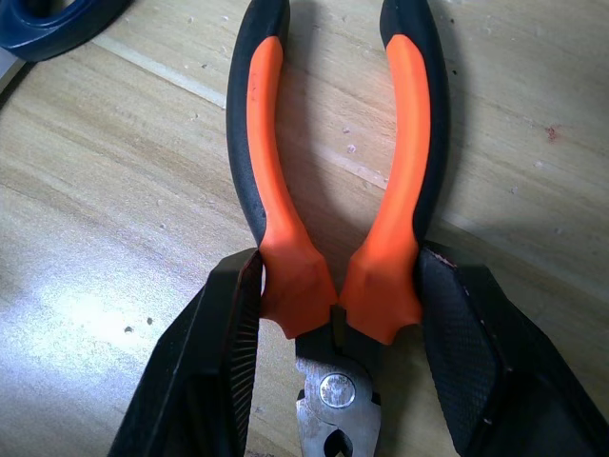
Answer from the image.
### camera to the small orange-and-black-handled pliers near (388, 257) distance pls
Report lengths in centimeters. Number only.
9

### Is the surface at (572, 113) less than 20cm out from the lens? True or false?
True

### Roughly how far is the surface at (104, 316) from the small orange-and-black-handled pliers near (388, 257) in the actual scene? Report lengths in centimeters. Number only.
9

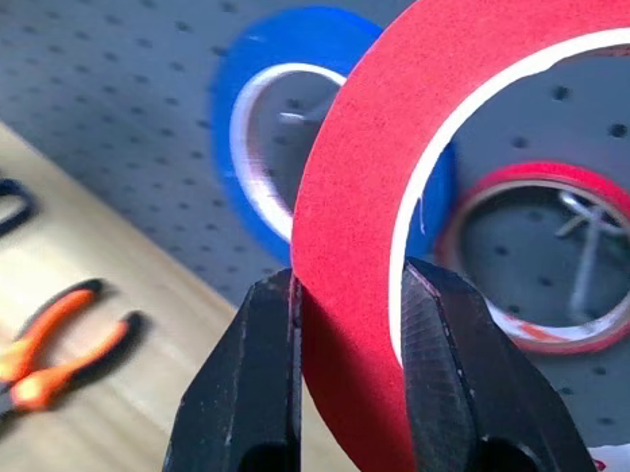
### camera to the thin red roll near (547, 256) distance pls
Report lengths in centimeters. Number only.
24

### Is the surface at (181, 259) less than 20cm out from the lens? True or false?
False

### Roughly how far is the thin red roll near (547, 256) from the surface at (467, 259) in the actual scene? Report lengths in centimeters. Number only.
4

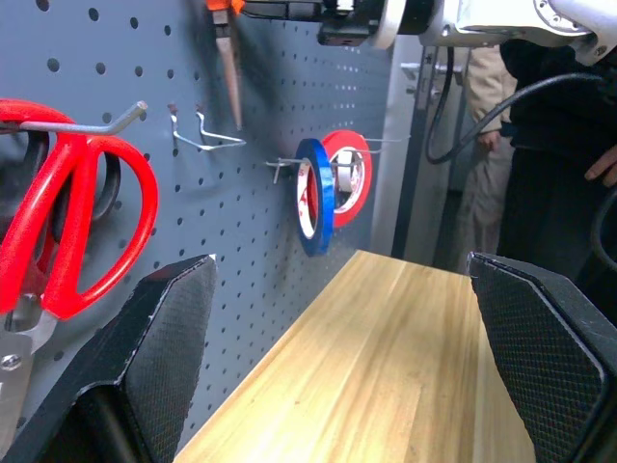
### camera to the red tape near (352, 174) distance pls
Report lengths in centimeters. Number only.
50

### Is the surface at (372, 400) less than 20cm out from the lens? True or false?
False

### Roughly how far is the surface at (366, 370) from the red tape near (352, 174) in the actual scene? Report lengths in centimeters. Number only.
24

